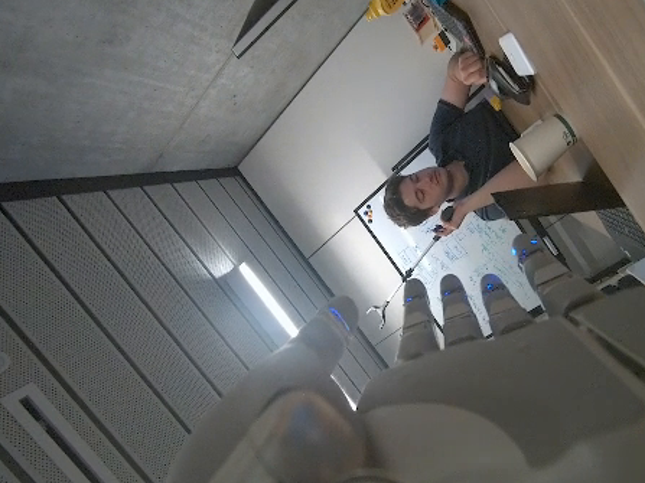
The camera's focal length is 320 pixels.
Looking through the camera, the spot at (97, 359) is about 133.9 cm away.
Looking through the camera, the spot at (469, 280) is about 197.4 cm away.
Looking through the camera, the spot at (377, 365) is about 256.7 cm away.
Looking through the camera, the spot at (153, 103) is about 165.6 cm away.
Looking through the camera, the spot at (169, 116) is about 178.6 cm away.
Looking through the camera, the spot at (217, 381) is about 159.9 cm away.
